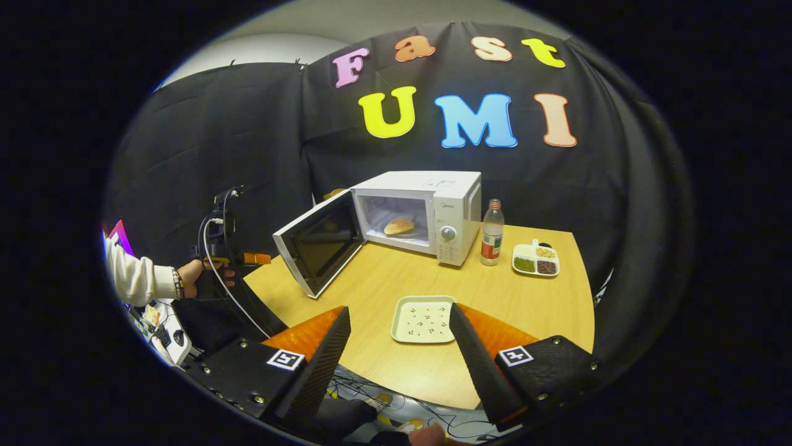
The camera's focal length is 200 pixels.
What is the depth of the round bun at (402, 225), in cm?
74.2
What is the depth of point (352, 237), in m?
0.715
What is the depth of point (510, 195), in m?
0.710
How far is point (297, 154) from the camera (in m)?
1.088
